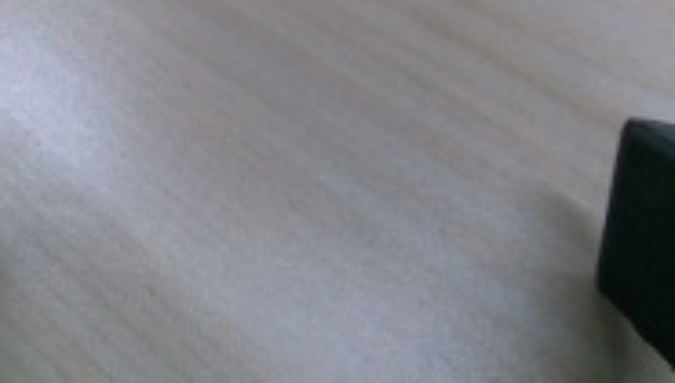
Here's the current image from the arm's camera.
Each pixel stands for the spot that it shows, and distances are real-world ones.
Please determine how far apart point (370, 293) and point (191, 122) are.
34 millimeters.
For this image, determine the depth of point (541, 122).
119 millimeters.
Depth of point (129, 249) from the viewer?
103 millimeters.
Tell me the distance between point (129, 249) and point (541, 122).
61 millimeters.
